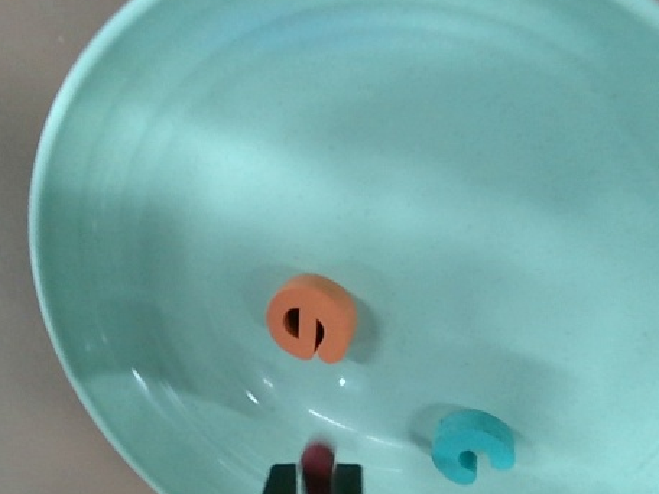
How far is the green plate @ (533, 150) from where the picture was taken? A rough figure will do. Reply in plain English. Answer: The green plate @ (533, 150) is at a depth of 13 centimeters.
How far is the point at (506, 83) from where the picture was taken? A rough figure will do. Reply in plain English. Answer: The point at (506, 83) is at a depth of 12 centimeters.
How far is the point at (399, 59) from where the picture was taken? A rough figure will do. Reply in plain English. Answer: The point at (399, 59) is at a depth of 13 centimeters.
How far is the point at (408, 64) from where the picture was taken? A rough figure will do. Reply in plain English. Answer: The point at (408, 64) is at a depth of 13 centimeters.
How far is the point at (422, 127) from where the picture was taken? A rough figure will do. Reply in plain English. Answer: The point at (422, 127) is at a depth of 13 centimeters.
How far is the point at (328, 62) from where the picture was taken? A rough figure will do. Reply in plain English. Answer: The point at (328, 62) is at a depth of 13 centimeters.
